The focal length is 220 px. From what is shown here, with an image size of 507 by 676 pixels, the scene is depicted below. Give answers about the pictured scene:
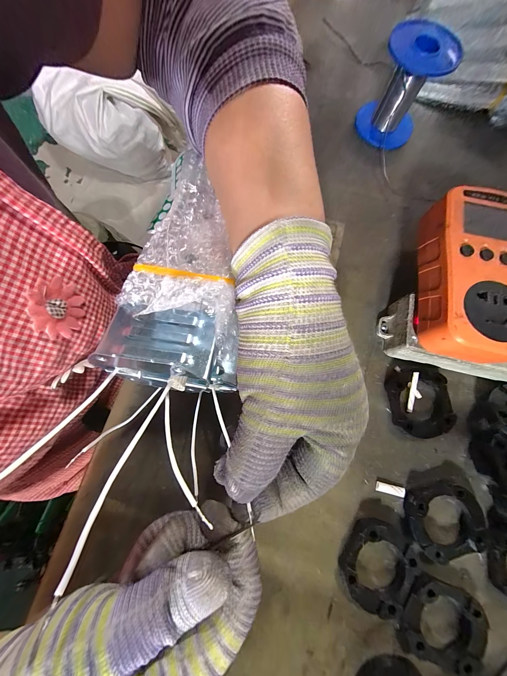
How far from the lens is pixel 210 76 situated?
0.415 feet

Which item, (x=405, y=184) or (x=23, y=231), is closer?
(x=23, y=231)

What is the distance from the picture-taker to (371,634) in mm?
169

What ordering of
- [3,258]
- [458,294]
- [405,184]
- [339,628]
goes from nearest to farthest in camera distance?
[3,258] < [458,294] < [339,628] < [405,184]

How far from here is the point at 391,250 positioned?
0.233 m

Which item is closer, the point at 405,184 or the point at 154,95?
the point at 405,184

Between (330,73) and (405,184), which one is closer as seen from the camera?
(405,184)

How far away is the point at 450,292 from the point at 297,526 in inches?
8.31

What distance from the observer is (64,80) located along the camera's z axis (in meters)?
0.850

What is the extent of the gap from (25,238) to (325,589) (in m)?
0.323

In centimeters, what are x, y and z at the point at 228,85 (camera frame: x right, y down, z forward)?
(-1.4, -13.7, 12.1)

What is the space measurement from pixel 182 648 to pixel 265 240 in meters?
0.182

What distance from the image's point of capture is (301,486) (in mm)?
119

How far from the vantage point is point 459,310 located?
0.145 metres

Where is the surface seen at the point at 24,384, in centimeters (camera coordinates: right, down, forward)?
(-14.6, 3.0, 14.1)

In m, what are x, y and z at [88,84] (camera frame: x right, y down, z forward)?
(-0.630, -0.970, 0.850)

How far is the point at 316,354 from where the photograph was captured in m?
0.091

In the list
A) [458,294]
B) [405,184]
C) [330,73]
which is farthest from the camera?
[330,73]

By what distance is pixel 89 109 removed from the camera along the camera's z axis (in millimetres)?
826

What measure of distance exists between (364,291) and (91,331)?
251 mm

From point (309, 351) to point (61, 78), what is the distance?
4.761 feet

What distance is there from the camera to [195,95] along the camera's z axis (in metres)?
0.135

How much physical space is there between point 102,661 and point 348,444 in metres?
0.130
